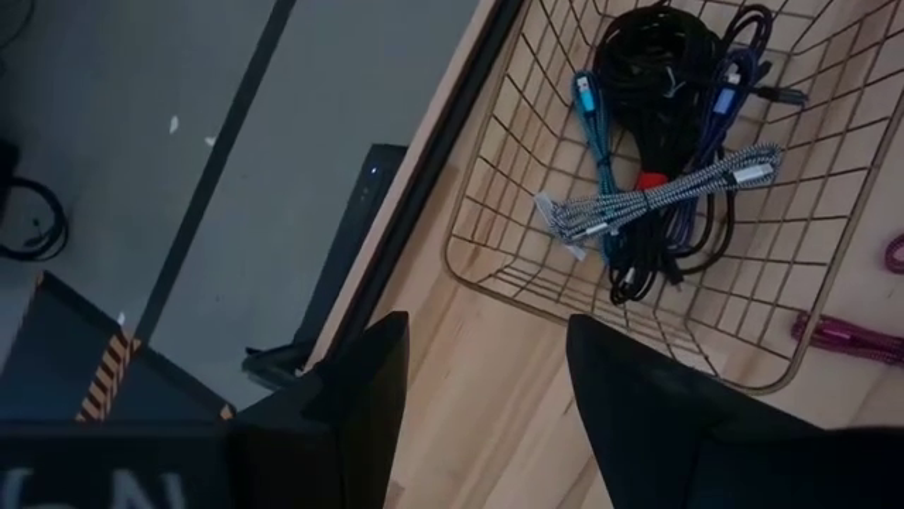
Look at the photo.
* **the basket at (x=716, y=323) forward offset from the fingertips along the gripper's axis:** 9.2 inches
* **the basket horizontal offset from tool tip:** 8.0 inches right
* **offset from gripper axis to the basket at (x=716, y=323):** 8.0 inches right and 4.7 inches down
